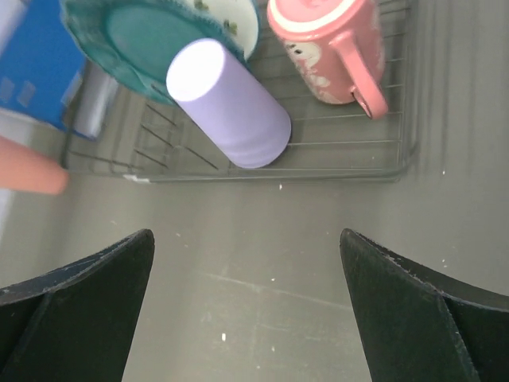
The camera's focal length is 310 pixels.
Q: Imagine sliding the purple cup @ column 209, row 83 to where the teal scalloped plate @ column 133, row 37 is: how far left/right, up/down and forward/back does it go, by the camera's axes?
A: 9.7 cm to the left; 8.3 cm up; 9.0 cm forward.
Q: From the camera's view, to reach the dish rack @ column 336, row 143, which way must the teal scalloped plate @ column 133, row 37 travel horizontally?
A: Right.
Q: in the photo, does the dish rack @ column 336, row 143 have to go down or up to get to the purple cup?
A: Up.
